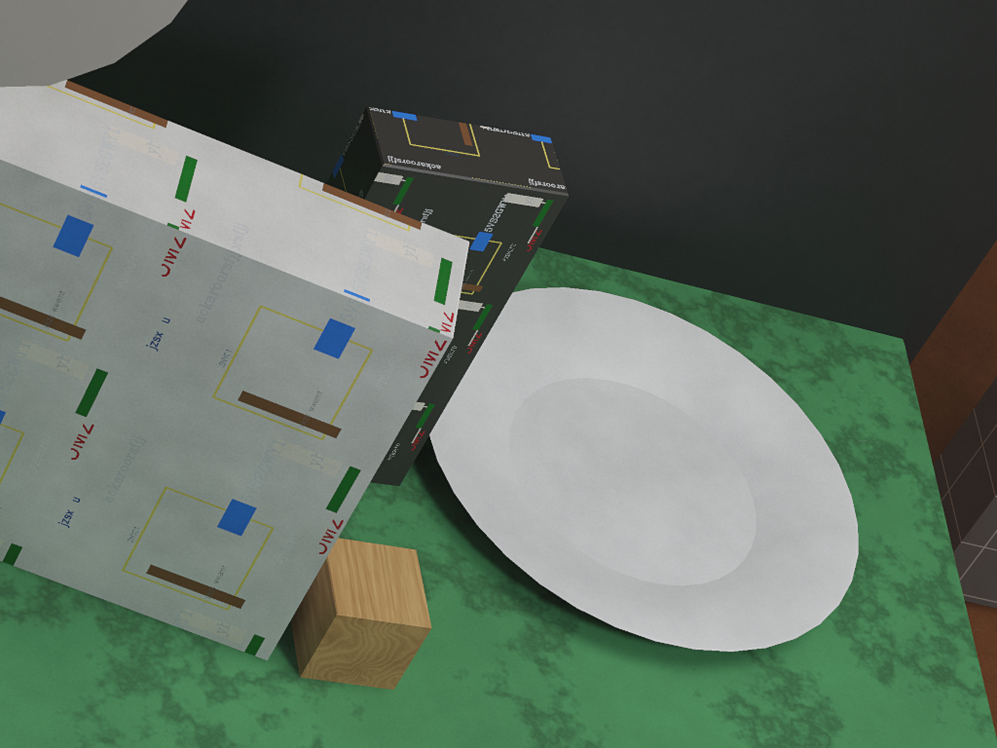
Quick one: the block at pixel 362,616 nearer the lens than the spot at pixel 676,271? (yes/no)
Yes.

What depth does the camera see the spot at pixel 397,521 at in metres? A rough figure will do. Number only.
1.6

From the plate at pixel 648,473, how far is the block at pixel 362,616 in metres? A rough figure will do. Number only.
0.2

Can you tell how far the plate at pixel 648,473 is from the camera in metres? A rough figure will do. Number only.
1.7

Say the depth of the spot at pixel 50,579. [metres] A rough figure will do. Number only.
1.5

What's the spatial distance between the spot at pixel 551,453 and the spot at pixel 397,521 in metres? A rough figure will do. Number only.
0.1

